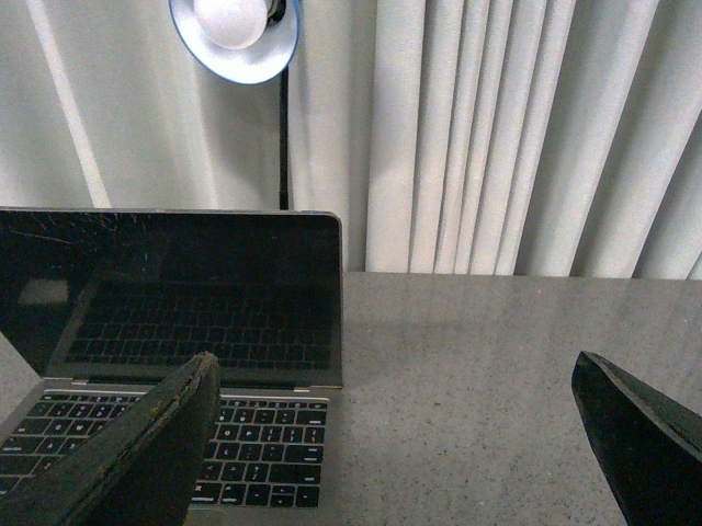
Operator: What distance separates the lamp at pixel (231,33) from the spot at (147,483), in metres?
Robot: 0.373 m
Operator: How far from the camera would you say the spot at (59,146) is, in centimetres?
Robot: 60.4 cm
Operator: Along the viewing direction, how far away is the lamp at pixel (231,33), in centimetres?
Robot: 35.9 cm
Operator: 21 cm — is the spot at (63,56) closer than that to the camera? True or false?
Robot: False
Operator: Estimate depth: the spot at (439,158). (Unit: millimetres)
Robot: 541 mm
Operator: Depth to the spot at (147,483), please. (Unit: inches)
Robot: 2.9 in
